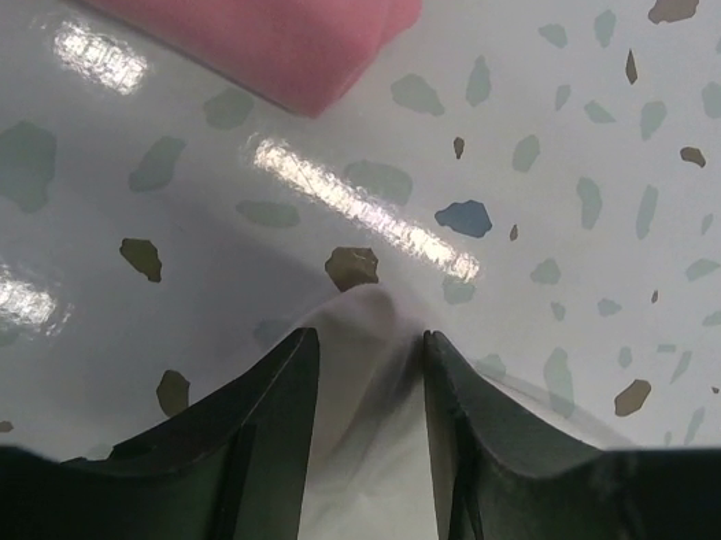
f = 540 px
Input: How do the spot at (622, 219) and the spot at (143, 413) compare, which is closer to the camera?
Output: spot at (143, 413)
Input: Compute the norm of the vector from the spot at (2, 55) to the spot at (528, 21). (in centimeters) No need to be exact. Just the number.
Output: 13
Input: How far from the camera would you say the spot at (521, 302) is, in centimeters? No need to be exact. Just the number.
Output: 18
Input: How far into the scene is the spot at (2, 55), counting from the camera, in centimeters? No need to be exact. Just the number.
Output: 12
Input: Roughly how far is the spot at (622, 219) from the spot at (591, 332) in the actual scene, in centimeters? No need to be exact. Just the number.
Output: 4
Input: Does the camera see the spot at (591, 332) from a shorter distance than the spot at (311, 200)?
Output: No
Input: Is the spot at (528, 21) out past 8 cm from the camera?
Output: Yes
Input: Can you measure the spot at (143, 413) to the spot at (521, 302), in centimeters? No need to be exact. Just the number.
Output: 12
